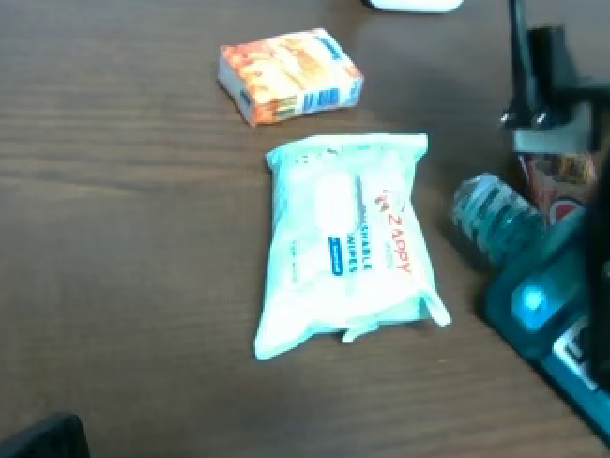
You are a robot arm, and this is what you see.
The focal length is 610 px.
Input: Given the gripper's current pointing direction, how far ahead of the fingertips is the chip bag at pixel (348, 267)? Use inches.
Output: 6.4
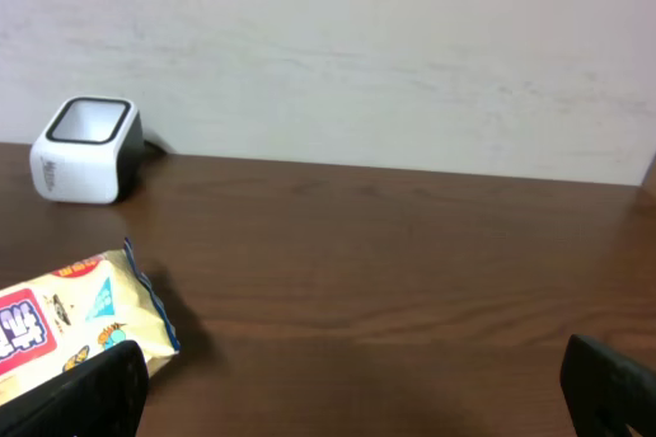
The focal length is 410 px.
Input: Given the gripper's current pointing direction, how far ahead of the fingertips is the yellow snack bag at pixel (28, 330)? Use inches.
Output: 4.4
